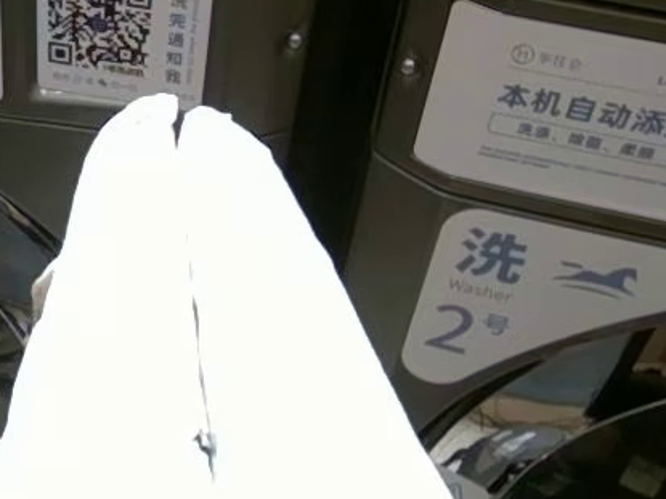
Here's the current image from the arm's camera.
Checking the spot at pixel (130, 29) against the spot at pixel (562, 422), the one with less depth is the spot at pixel (130, 29).
The spot at pixel (10, 329) sits 75.8 centimetres from the camera.
The photo places the spot at pixel (615, 220) at a depth of 63.8 centimetres.
The spot at pixel (53, 145) has a depth from the camera of 64.7 centimetres.
The camera is separated from the spot at pixel (458, 63) by 59.3 centimetres.
